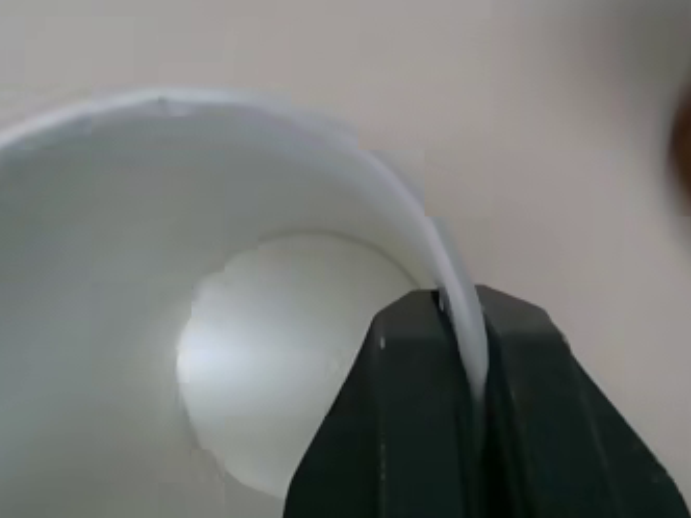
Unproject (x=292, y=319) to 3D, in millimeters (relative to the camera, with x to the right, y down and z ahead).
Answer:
(-9, 11, 146)

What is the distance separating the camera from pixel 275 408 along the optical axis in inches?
5.82

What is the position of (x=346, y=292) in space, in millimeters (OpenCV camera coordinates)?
(0, 6, 141)

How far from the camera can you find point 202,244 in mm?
139

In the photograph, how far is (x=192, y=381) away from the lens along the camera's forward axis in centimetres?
15.2

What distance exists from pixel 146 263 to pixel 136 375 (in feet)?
0.072

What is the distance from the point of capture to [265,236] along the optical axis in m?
0.143

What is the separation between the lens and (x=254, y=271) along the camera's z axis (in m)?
0.147

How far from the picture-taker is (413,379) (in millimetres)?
71

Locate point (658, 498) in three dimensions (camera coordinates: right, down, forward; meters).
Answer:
(0.024, 0.019, 0.063)

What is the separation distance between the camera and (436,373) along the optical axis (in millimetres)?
72

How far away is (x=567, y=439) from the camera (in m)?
0.066

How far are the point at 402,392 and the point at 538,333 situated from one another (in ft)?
0.049

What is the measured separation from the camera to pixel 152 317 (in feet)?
0.469
